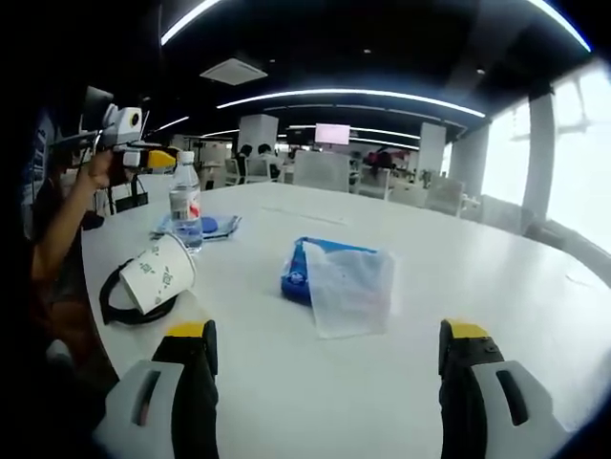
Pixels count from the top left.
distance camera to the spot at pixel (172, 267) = 0.17m
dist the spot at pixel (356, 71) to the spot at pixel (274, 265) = 3.72m
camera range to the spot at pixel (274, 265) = 0.32m
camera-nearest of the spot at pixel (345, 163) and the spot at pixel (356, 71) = The spot at pixel (345, 163)
